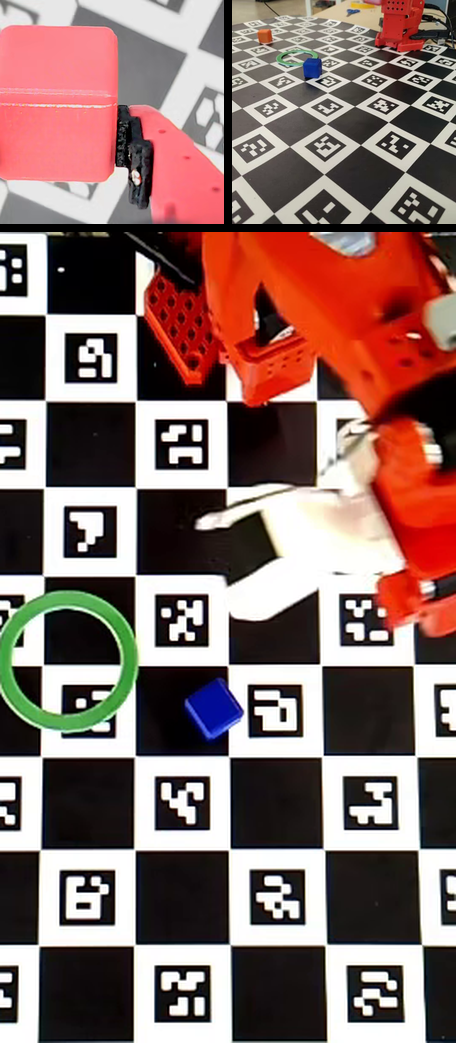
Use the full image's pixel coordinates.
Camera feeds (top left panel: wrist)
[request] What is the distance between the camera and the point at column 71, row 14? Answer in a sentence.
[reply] The point at column 71, row 14 sits about 17.0 centimetres away.
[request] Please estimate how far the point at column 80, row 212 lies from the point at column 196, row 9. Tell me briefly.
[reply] Roughly 16.4 centimetres.
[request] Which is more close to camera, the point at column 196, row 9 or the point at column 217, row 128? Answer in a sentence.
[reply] Pretty sure it's the point at column 196, row 9.
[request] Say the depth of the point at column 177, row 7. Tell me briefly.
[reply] 16.2 centimetres.
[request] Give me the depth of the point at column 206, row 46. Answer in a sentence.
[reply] It's 17.0 centimetres away.
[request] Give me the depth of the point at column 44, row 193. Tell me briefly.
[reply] Somewhere near 22.4 centimetres.
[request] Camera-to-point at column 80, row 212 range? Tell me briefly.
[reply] 22.9 centimetres or so.
